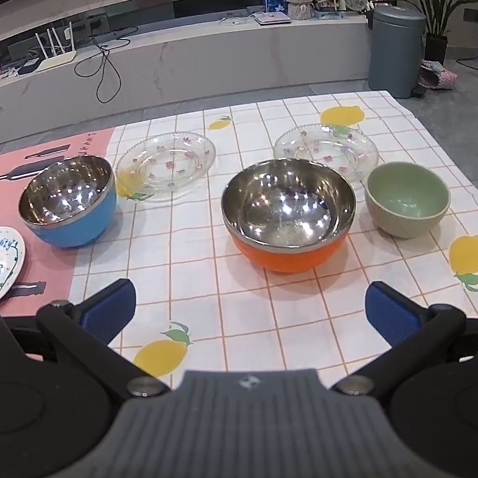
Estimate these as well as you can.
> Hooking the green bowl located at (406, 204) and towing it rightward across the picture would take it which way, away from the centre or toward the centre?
Away from the centre
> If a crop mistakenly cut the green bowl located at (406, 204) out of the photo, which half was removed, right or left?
Right
